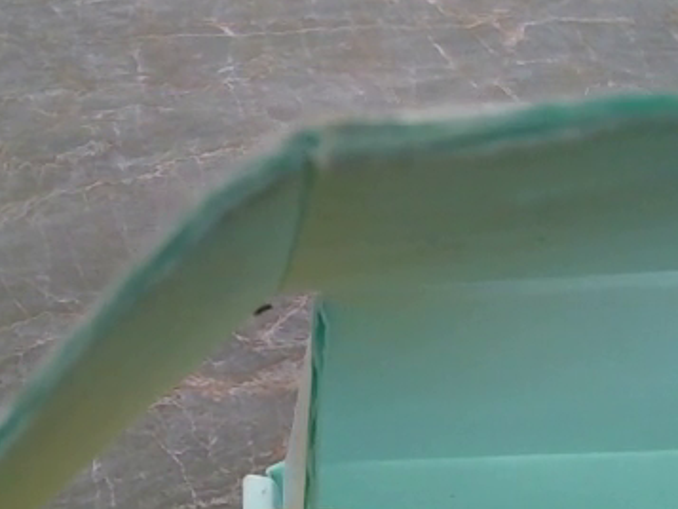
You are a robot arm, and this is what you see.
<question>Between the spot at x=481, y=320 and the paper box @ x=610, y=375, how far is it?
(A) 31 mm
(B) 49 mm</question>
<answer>(A) 31 mm</answer>
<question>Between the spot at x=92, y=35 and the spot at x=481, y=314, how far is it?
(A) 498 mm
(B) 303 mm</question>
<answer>(B) 303 mm</answer>
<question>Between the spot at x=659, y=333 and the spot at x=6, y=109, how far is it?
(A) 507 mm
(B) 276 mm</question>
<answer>(B) 276 mm</answer>
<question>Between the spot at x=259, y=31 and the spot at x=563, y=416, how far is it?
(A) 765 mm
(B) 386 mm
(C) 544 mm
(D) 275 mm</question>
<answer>(D) 275 mm</answer>
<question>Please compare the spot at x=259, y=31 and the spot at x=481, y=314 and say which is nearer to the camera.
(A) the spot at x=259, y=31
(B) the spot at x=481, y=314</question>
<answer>(B) the spot at x=481, y=314</answer>
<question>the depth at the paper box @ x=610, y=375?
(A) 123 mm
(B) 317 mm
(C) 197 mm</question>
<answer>(A) 123 mm</answer>
